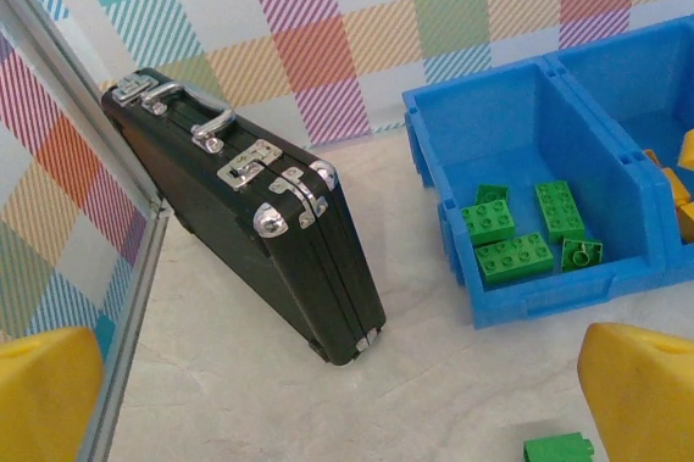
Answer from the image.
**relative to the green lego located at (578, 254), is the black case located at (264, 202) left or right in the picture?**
left

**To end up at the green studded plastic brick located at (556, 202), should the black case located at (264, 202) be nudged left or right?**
right

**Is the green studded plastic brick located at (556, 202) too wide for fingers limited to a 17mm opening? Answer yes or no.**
yes

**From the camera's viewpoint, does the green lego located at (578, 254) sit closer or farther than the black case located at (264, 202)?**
farther

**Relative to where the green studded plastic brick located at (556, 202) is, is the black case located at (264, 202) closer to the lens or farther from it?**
closer

